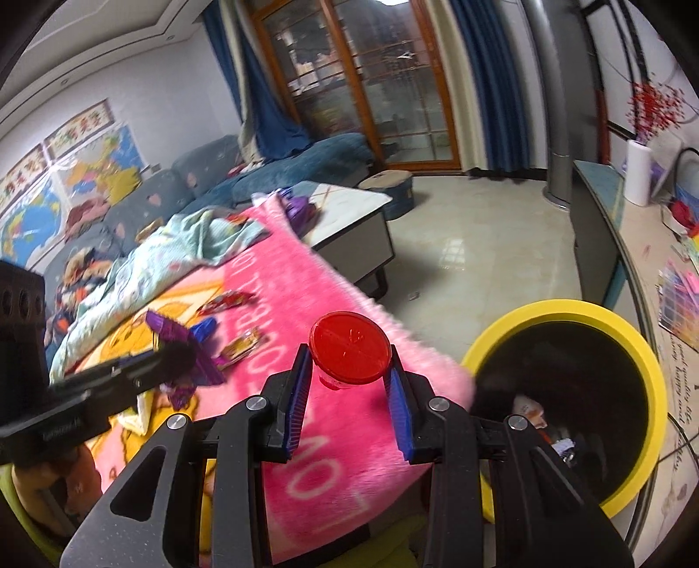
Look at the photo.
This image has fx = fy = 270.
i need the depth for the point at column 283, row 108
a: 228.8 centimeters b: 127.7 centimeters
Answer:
a
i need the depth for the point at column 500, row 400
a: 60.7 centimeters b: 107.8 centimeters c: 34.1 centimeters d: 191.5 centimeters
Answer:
c
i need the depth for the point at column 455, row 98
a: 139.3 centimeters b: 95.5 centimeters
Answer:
a
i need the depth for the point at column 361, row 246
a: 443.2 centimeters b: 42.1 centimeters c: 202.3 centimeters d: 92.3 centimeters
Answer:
d
